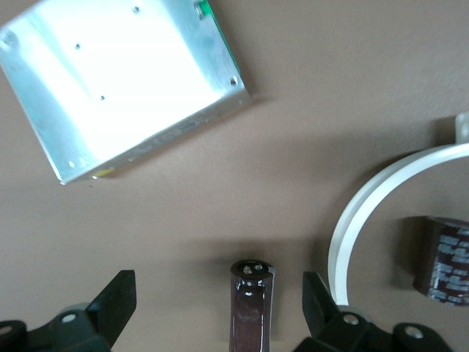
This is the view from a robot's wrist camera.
gripper axis vs the electrolytic capacitor at pixel 251,275: inside 3 centimetres? True or false?

true

How far ahead of your fingertips is the electrolytic capacitor at pixel 251,275, counting only the way the gripper faces, in cm?

1.8 centimetres

